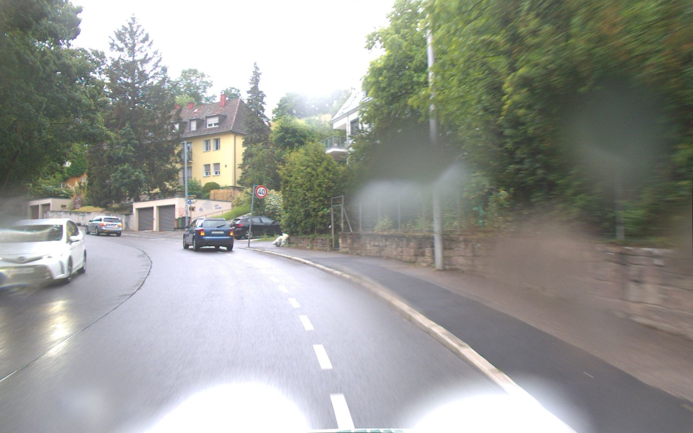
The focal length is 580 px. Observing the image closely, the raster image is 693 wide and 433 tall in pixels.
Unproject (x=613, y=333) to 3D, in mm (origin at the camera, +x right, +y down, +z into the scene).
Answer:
(3043, 1344, 6798)

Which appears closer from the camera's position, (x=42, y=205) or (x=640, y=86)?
(x=640, y=86)

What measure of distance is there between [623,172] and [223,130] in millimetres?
63240

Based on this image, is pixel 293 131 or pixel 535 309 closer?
pixel 535 309

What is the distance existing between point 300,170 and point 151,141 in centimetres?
4404

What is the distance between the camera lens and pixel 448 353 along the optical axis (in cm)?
652

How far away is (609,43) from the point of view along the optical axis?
6404mm

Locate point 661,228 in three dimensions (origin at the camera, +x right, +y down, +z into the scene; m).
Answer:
(3.78, 0.18, 7.14)

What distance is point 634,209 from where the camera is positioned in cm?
734

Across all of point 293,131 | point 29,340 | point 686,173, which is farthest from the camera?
point 293,131

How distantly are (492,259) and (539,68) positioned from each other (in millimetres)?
4611

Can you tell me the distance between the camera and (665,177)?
721 centimetres

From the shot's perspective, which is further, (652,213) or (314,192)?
(314,192)

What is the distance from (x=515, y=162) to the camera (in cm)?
1037

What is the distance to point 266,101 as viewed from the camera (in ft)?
209

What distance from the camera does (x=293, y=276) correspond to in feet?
48.7

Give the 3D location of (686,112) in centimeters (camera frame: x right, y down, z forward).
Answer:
(389, -112, 679)

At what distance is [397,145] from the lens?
24.8 metres

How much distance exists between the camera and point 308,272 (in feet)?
50.9

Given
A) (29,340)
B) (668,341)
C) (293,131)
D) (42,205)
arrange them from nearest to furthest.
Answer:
(668,341) → (29,340) → (293,131) → (42,205)

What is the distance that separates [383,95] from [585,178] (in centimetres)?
1520

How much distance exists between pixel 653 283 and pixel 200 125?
227 feet

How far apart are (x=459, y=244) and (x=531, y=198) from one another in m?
2.69
